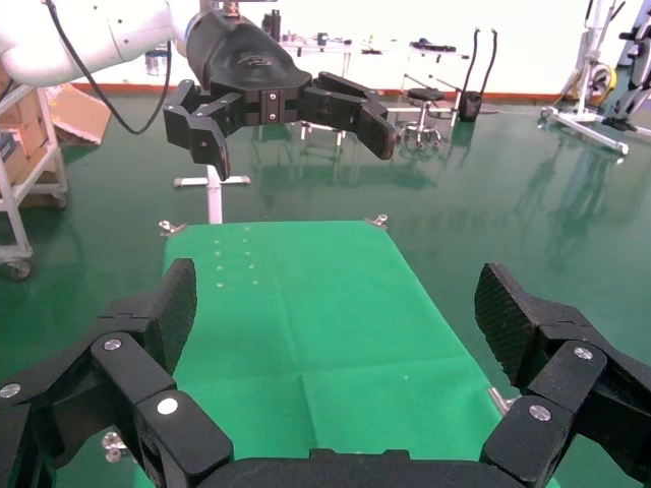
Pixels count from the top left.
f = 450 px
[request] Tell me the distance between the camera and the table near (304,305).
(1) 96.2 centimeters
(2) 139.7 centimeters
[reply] 1
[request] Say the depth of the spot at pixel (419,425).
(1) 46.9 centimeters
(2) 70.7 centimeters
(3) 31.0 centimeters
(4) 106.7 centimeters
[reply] 2
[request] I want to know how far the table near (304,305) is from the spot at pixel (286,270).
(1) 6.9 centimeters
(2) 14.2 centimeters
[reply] 2
